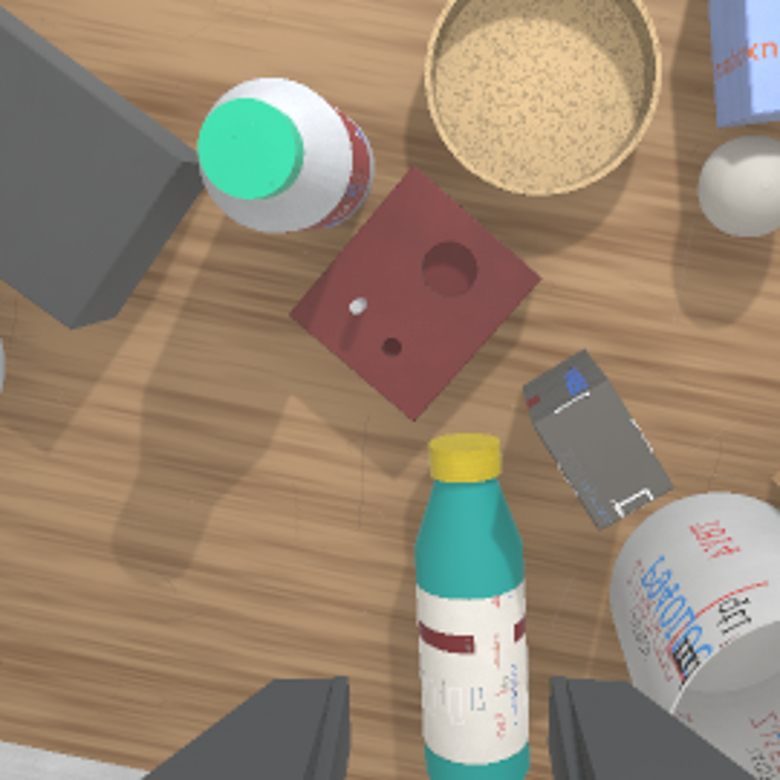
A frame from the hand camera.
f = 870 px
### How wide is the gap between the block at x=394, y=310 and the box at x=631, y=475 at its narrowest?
3 cm

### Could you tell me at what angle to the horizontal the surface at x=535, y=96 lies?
0°

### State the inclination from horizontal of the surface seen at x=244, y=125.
0°

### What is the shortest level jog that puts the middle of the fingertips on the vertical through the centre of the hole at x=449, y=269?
3 cm

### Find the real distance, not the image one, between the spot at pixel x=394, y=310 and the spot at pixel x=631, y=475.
12 cm

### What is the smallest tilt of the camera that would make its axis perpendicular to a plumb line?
77°

